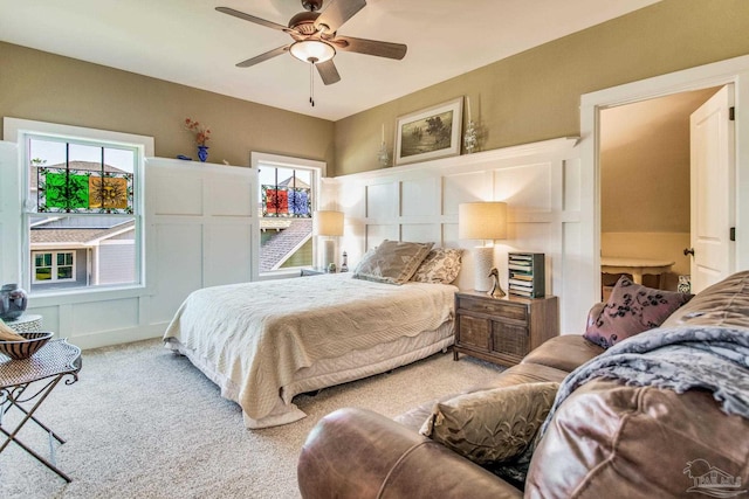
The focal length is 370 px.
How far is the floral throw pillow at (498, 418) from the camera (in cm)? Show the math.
Edge pixels: (419, 430), (551, 408)
True size ≈ 32.3 cm
Size in the image = √((551 - 419)² + (430 - 408)²) = 134 px
Depth = focal length · true size / size in the image = 370 · 32.3 / 134 = 89.2 cm
